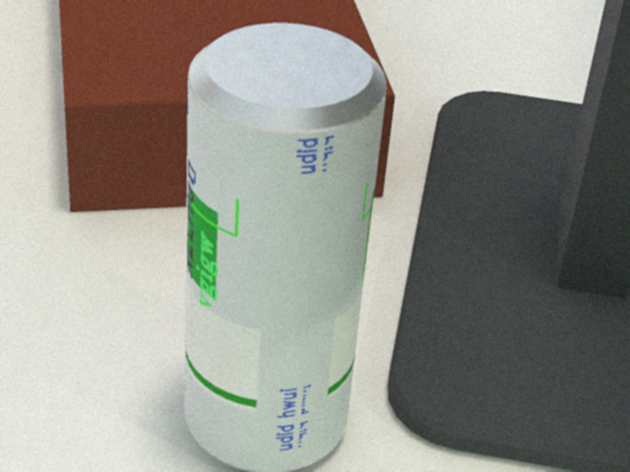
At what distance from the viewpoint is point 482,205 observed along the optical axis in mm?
518

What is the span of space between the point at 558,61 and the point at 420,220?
169mm

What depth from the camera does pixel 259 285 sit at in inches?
14.21

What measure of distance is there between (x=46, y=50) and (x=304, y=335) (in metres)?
0.29

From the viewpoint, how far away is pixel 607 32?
0.44 m

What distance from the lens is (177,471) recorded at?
40.9 centimetres

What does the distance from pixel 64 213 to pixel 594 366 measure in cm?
21.0

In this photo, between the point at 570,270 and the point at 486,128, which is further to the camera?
the point at 486,128

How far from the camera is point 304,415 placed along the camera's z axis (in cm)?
39.4

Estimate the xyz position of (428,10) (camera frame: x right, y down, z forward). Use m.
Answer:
(0.058, -0.116, 0.670)

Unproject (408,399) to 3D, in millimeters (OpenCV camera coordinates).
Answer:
(30, 53, 427)

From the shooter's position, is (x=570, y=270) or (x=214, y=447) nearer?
(x=214, y=447)

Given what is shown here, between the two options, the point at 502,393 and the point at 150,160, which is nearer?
the point at 502,393

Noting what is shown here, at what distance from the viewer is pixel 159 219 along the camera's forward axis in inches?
20.17

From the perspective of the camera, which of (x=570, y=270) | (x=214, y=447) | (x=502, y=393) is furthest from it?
(x=570, y=270)

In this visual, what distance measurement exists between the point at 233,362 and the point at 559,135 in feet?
0.78

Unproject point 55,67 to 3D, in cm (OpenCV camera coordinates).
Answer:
(-11.9, -7.7, 59.9)

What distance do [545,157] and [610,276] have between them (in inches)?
3.55

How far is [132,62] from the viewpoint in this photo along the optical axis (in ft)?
1.67

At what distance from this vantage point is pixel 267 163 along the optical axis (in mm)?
336

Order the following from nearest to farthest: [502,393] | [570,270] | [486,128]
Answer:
[502,393]
[570,270]
[486,128]

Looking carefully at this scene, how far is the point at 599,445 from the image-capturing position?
1.367 ft

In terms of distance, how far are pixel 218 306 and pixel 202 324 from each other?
0.01m
